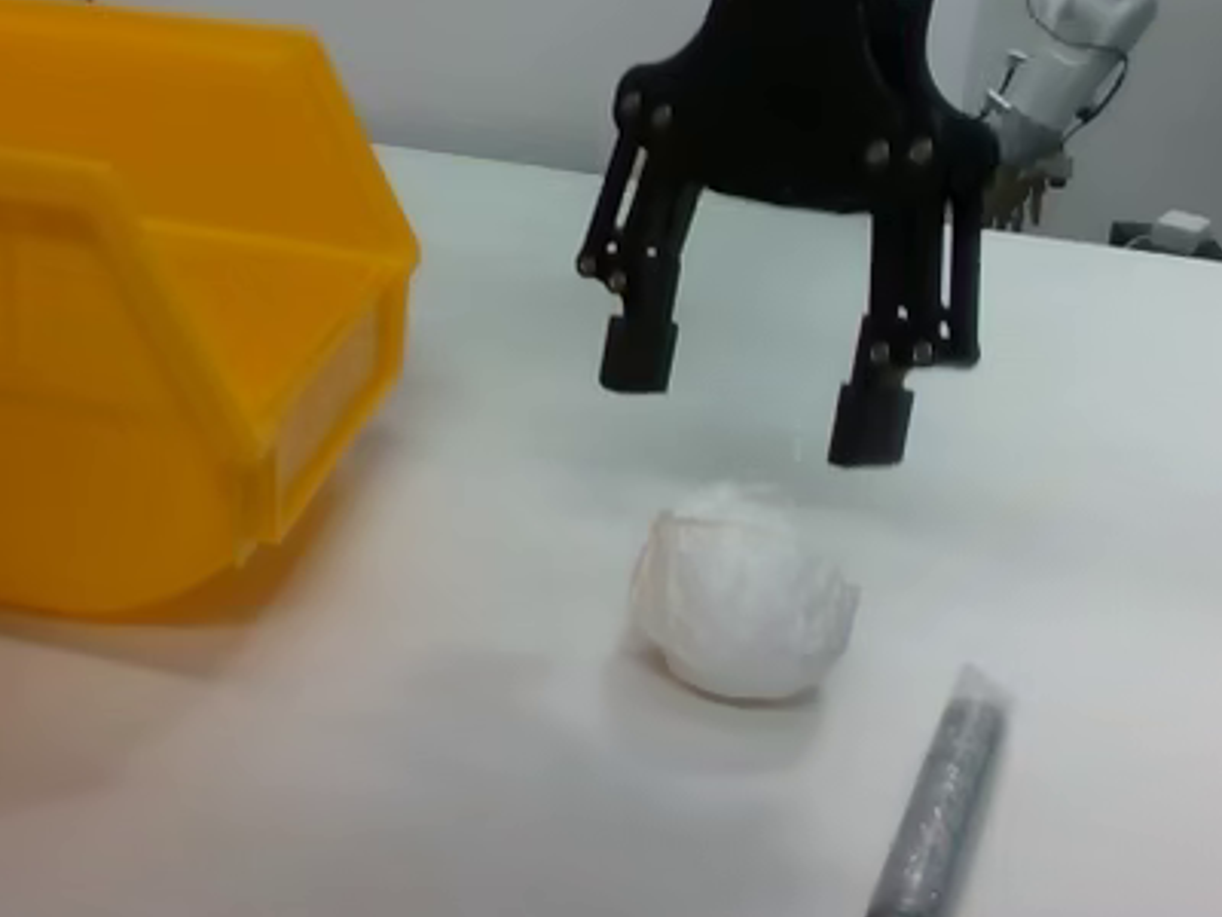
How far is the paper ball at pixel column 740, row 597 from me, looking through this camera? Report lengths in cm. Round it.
~41 centimetres

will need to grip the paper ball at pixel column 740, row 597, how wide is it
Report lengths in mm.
~51 millimetres

